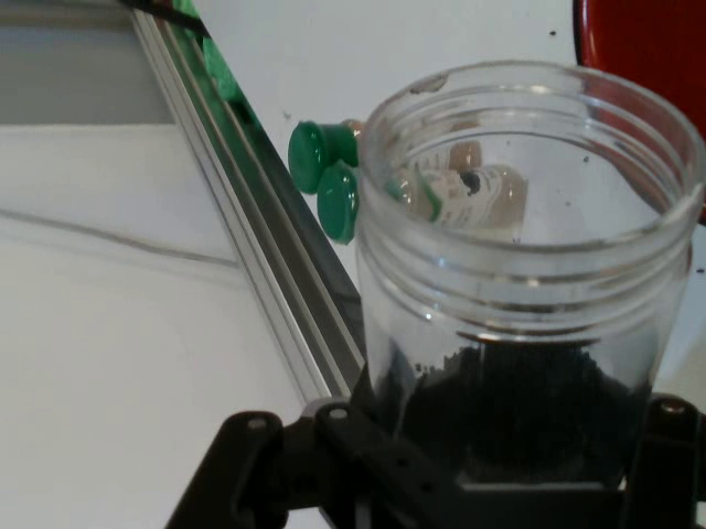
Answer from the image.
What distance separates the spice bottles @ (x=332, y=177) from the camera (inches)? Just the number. 12.3
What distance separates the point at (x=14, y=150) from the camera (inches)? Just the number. 31.8
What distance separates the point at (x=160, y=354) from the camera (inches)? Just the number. 26.6
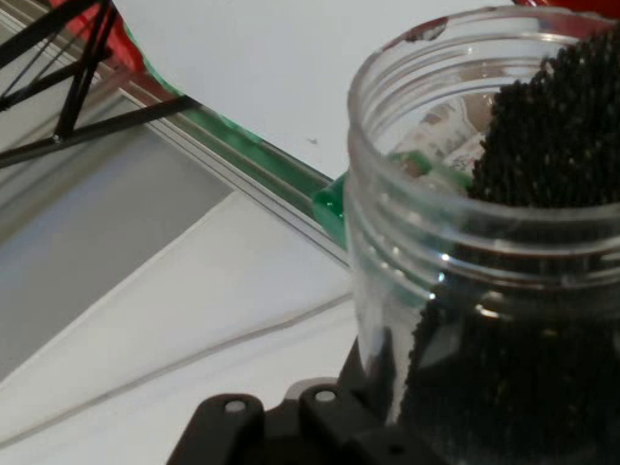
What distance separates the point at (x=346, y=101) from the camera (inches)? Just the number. 19.3
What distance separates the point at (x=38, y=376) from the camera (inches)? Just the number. 34.2
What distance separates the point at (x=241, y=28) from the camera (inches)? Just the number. 21.5
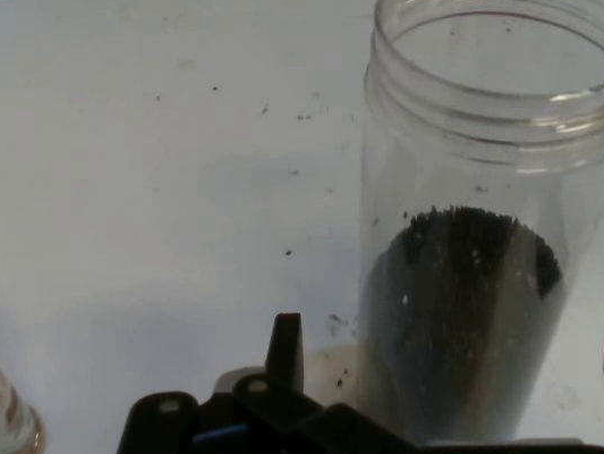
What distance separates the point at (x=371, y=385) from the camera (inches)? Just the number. 10.1
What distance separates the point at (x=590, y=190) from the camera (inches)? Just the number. 13.9
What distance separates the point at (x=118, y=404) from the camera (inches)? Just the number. 11.8
